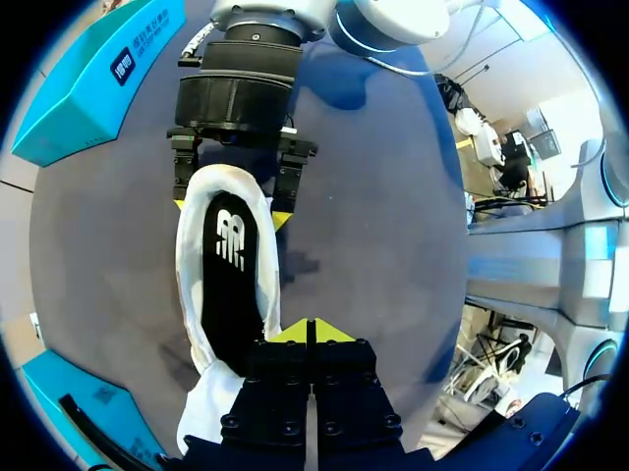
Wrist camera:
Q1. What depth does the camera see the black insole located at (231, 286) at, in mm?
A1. That's 196 mm.

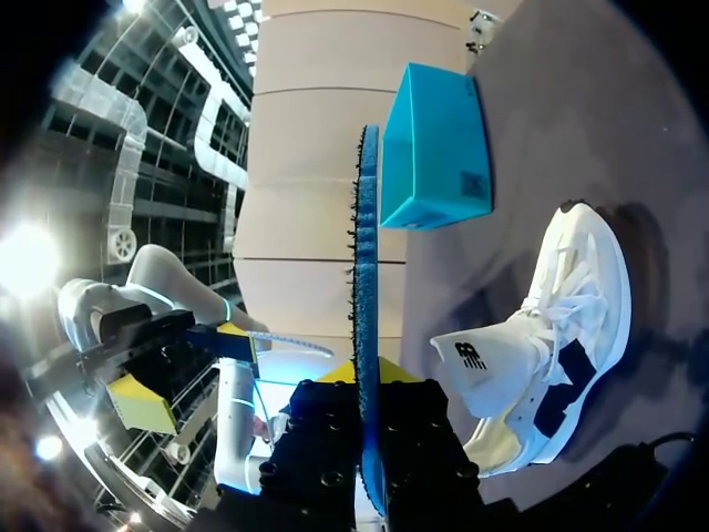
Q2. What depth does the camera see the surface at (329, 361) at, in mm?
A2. That's 2018 mm.

